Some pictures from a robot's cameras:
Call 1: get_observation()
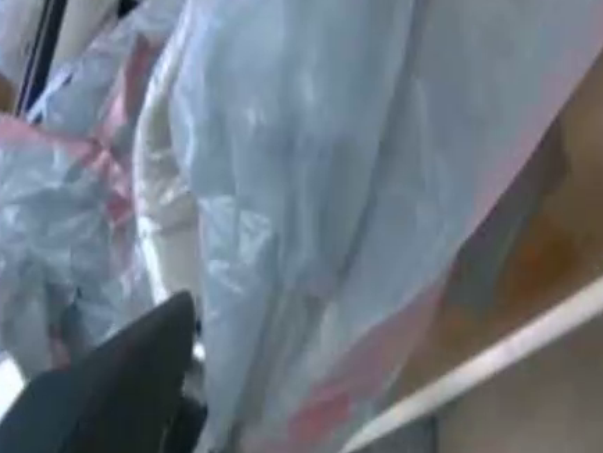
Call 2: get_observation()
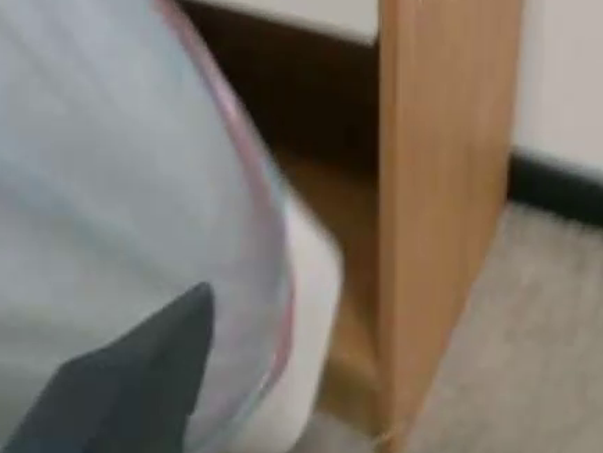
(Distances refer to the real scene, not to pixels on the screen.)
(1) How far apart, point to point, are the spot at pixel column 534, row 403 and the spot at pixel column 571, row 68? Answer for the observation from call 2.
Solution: About 12.3 inches.
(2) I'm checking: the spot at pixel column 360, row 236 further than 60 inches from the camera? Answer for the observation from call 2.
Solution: no
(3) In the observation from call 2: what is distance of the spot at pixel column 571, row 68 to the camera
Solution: Roughly 28.8 inches from the viewpoint.
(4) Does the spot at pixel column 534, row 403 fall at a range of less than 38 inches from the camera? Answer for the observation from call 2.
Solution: yes
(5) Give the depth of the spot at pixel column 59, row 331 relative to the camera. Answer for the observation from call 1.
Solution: Roughly 35.1 inches from the viewpoint.
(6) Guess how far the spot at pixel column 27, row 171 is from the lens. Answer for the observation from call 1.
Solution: Its depth is about 35.4 inches.
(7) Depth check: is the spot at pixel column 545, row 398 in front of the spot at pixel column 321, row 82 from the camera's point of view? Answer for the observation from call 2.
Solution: yes
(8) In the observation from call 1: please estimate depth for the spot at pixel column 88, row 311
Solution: Somewhere near 35.6 inches.
